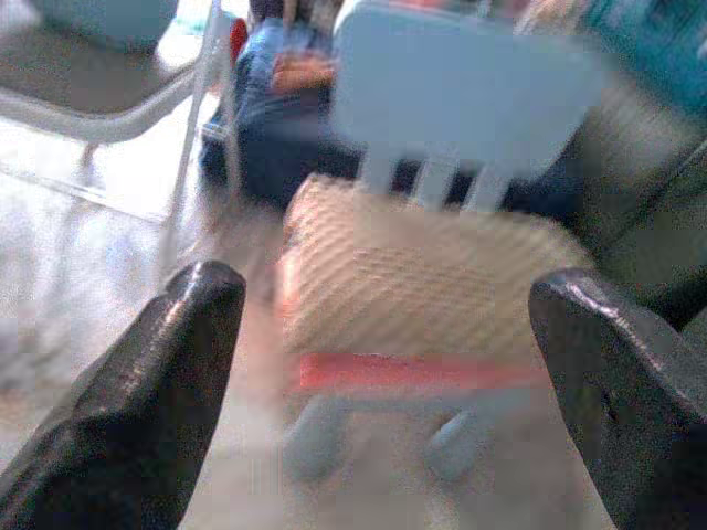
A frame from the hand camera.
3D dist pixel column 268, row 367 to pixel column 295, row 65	74.4 centimetres.
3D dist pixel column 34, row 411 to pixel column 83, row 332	15.0 centimetres.
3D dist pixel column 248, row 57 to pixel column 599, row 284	128.7 centimetres.
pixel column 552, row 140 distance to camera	63.7 centimetres.
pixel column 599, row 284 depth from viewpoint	8.3 centimetres.
